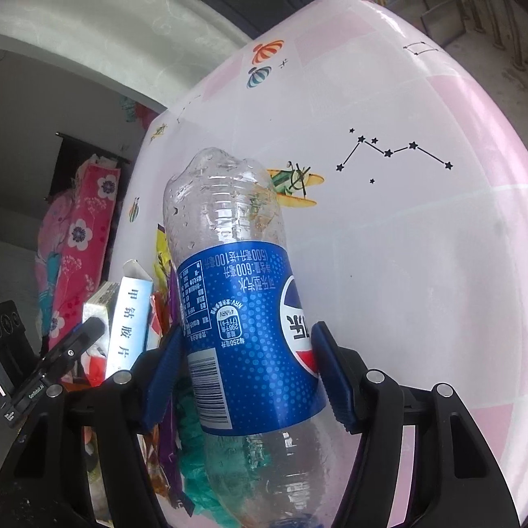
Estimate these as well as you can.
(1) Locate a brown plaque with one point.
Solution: not in view
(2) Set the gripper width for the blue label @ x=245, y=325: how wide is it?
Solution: 55 millimetres
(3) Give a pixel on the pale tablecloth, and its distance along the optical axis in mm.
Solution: x=427, y=284, 101 millimetres
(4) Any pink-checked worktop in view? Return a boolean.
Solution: true
